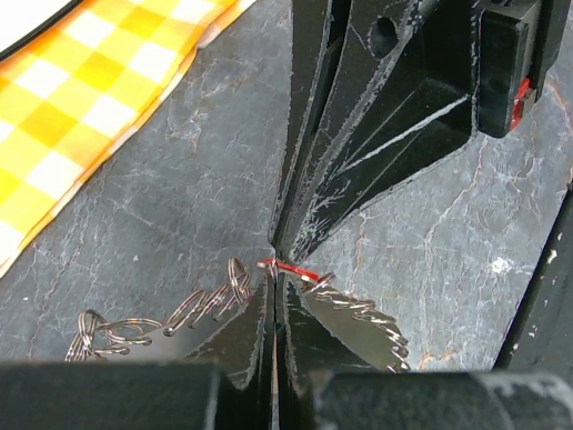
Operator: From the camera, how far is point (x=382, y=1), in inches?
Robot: 4.1 in
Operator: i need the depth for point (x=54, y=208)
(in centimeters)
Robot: 25.3 cm
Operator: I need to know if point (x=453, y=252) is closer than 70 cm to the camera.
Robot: yes
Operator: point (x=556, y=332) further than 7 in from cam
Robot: yes
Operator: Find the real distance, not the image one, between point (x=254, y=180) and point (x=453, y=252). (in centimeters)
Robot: 14.0 cm
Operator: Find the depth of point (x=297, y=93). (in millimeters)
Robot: 133 mm
